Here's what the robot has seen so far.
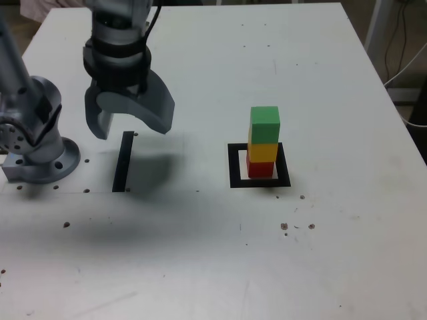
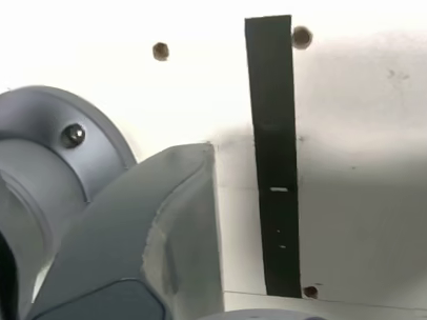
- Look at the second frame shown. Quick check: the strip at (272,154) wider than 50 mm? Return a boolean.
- False
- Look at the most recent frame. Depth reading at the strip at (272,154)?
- 199 mm, roughly.
